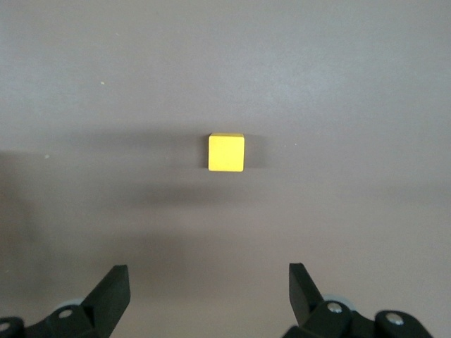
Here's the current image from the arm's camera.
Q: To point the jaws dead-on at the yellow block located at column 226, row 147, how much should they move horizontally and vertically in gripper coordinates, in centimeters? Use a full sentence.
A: The sideways and vertical offset from the gripper's axis to the yellow block located at column 226, row 147 is 1.2 centimeters right and 6.5 centimeters up.
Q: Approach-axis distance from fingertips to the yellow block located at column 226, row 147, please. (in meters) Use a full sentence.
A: The forward offset of the yellow block located at column 226, row 147 from the gripper's fingertips along the gripper's pointing direction is 0.236 meters.
